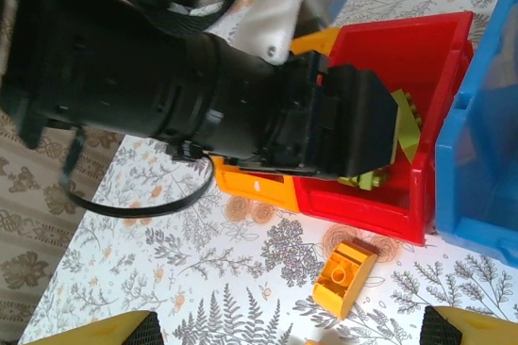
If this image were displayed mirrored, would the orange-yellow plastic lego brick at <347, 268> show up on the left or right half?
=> left
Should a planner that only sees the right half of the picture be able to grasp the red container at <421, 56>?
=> yes
